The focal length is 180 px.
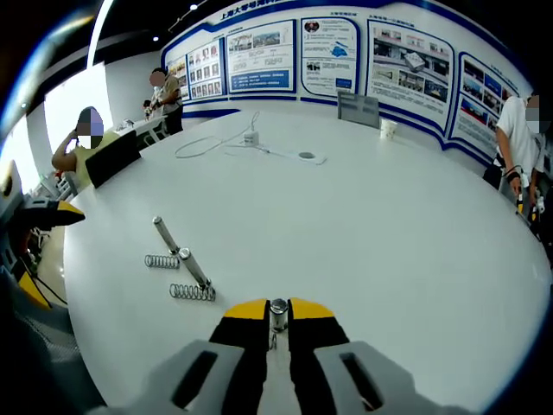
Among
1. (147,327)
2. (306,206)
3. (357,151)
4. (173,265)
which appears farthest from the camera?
(357,151)

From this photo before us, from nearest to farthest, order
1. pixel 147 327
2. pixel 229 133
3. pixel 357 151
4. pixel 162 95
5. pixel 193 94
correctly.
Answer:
1. pixel 147 327
2. pixel 357 151
3. pixel 229 133
4. pixel 162 95
5. pixel 193 94

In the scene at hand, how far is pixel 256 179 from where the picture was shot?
0.35 metres

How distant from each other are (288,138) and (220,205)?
0.36 meters

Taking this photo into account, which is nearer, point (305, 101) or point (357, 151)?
point (357, 151)

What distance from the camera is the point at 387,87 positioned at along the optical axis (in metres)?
1.30

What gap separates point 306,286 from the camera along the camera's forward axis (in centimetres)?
18.1

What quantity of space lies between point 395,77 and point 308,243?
205.1 cm

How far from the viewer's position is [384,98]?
54.80 inches

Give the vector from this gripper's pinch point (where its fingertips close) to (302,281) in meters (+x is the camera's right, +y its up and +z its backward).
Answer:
(0.021, -0.011, -0.060)

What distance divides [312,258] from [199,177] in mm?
293

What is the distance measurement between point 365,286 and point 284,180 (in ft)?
0.78

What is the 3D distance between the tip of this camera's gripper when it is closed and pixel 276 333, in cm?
5.2

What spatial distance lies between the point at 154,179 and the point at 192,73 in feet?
11.81

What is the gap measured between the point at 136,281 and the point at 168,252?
6.4 cm

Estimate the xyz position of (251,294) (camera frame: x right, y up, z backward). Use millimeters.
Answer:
(-29, -84, -174)

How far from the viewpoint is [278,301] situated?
107mm

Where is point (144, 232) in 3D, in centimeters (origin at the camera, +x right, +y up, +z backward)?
(-22.2, -3.0, -23.8)

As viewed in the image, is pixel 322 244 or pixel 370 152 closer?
pixel 322 244

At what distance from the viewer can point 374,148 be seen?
1.702ft

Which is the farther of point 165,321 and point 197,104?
point 197,104

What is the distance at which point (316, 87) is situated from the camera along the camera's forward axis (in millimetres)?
1736

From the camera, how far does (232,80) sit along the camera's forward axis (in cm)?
221.3

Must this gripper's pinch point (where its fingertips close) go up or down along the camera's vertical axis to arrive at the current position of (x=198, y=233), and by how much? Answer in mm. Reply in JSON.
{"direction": "up", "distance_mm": 34}

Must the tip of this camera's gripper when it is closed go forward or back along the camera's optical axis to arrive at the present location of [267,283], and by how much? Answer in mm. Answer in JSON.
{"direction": "forward", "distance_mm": 59}

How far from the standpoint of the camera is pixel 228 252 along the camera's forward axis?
21.5cm

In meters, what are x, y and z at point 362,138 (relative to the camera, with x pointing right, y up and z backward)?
(0.310, 0.282, -0.593)
